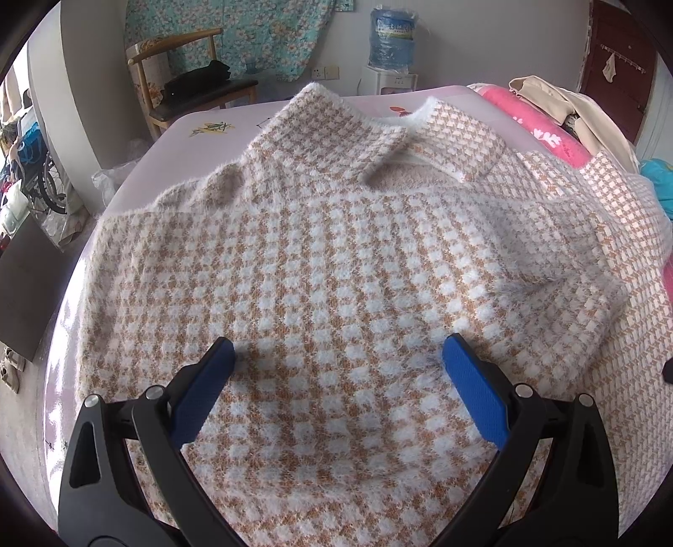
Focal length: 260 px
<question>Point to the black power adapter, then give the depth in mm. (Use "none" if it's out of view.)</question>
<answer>none</answer>
<question>Depth reading at the surface at (x=425, y=401) (mm)?</question>
<answer>I'd estimate 88mm.</answer>
<question>Where in the image do you see the fuzzy checked coat, and how far from the camera (in mm)? (Use "none" if it's out of view.)</question>
<answer>(x=337, y=269), 128mm</answer>
